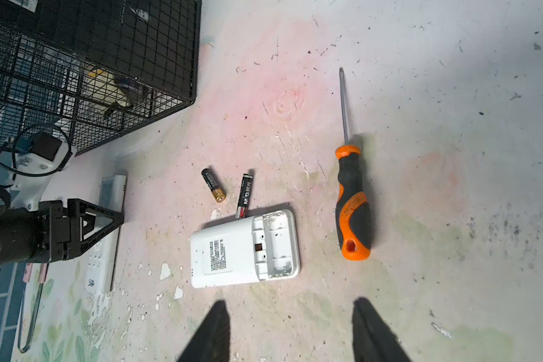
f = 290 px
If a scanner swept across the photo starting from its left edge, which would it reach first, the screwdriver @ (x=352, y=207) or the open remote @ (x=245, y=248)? the open remote
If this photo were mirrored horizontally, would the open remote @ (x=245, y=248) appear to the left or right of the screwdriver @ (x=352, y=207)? right
